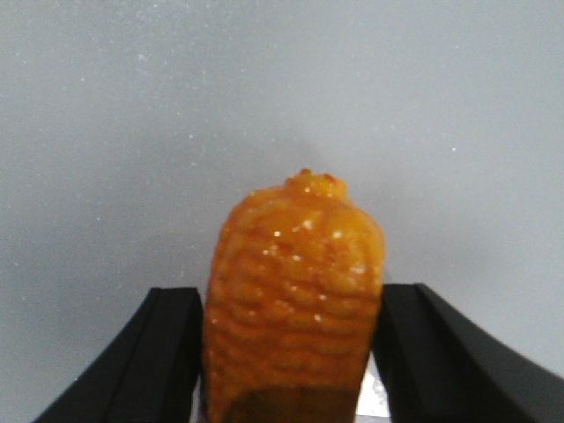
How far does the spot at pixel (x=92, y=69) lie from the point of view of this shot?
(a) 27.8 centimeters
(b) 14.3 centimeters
b
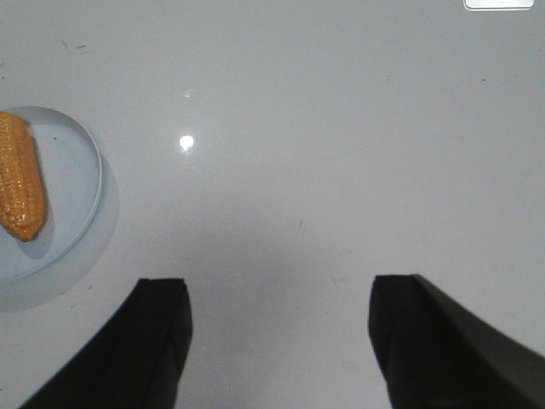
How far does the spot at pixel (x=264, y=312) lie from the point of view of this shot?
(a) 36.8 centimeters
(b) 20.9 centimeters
a
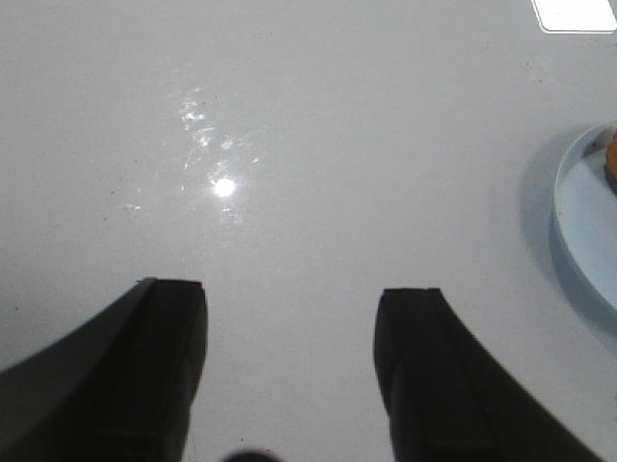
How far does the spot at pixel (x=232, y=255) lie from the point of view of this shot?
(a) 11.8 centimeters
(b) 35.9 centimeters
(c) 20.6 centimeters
b
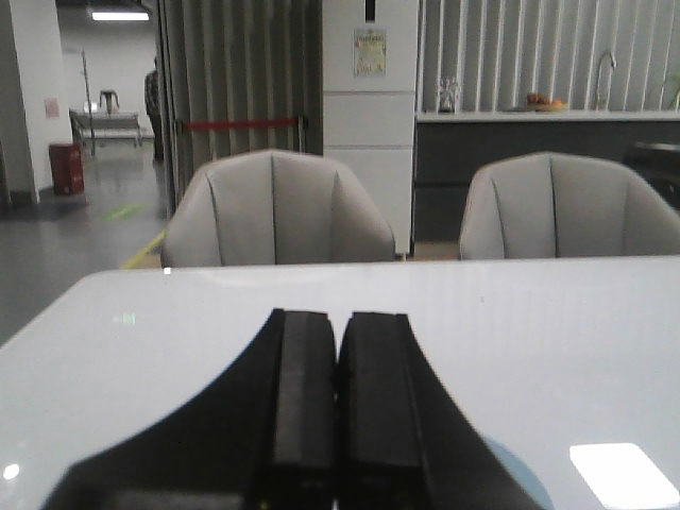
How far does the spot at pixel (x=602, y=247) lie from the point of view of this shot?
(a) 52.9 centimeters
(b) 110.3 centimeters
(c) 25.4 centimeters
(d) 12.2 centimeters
b
